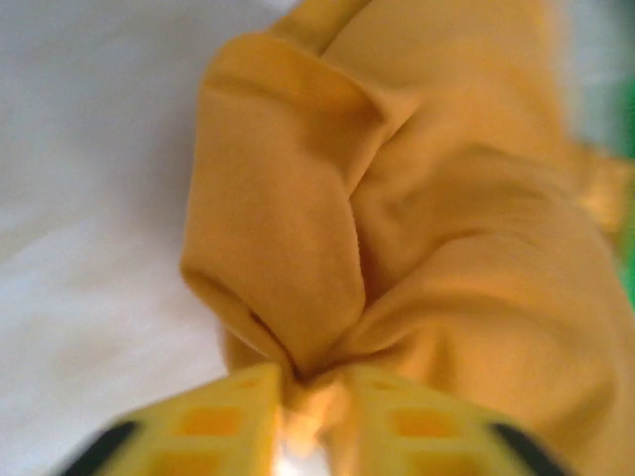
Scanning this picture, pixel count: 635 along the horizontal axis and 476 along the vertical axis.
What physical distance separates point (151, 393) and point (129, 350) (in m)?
0.023

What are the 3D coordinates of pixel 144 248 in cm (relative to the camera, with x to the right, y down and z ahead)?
(-7.7, 0.3, 17.9)

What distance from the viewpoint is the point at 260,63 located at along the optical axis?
6.62 inches

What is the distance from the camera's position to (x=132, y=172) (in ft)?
0.579

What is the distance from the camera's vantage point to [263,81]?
169 mm

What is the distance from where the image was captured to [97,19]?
0.554ft

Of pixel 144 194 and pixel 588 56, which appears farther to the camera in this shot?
pixel 588 56

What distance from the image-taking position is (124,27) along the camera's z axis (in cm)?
17.4

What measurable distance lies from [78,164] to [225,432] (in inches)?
5.60

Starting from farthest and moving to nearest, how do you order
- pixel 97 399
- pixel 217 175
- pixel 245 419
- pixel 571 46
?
pixel 571 46 > pixel 97 399 > pixel 217 175 > pixel 245 419

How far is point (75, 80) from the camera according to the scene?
164 millimetres

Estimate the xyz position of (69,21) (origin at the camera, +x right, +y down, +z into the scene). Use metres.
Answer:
(-0.102, -0.093, 0.163)

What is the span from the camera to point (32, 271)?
15.6cm

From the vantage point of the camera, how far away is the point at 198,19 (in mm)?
193

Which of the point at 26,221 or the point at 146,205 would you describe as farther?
the point at 146,205

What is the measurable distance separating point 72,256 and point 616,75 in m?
0.602

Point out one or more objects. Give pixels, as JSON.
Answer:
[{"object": "t-shirt", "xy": [397, 198]}]

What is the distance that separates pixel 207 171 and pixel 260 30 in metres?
0.109
